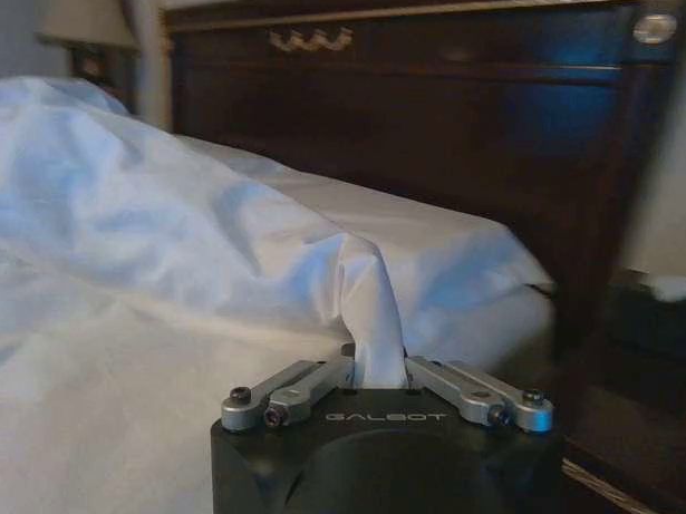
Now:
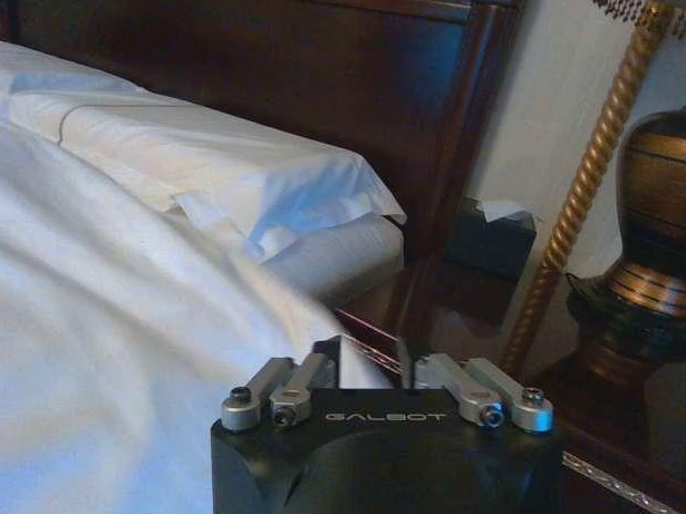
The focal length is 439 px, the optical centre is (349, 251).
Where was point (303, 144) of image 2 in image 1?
[443, 217]
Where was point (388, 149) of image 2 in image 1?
[527, 214]
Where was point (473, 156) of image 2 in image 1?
[627, 219]
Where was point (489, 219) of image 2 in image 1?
[660, 297]
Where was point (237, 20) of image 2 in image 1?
[368, 99]
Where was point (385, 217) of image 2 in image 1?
[531, 287]
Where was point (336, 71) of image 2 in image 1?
[468, 140]
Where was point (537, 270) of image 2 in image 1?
out of view
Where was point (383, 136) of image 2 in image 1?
[521, 201]
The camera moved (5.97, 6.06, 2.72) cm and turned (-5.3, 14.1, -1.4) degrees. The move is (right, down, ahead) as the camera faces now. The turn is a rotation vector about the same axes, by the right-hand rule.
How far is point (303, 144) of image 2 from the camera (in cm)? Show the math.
Same point in image 1: (443, 217)
Lens distortion: small
Corrected for the turn = (443, 217) rotated by (5.3, -14.1, 1.4) degrees = (335, 178)
Parallax in y = 178 - 144 = 34 px
Pixels from centre = 178 - 251 = -73 px
Depth = (focal length · move down - pixels from centre · move ahead) / parallax = (439 · 6.06 - (-73) · 2.72) / 34 = (2660.34 - (-198.56)) / 34 = 2858.9 / 34 = 84.1 cm
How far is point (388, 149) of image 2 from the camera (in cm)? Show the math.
Same point in image 1: (527, 214)
Lens distortion: small
Corrected for the turn = (527, 214) rotated by (5.3, -14.1, 1.4) degrees = (413, 179)
Parallax in y = 179 - 149 = 30 px
Pixels from centre = 179 - 251 = -72 px
Depth = (focal length · move down - pixels from centre · move ahead) / parallax = (439 · 6.06 - (-72) · 2.72) / 30 = (2660.34 - (-195.84)) / 30 = 2856.18 / 30 = 95.2 cm
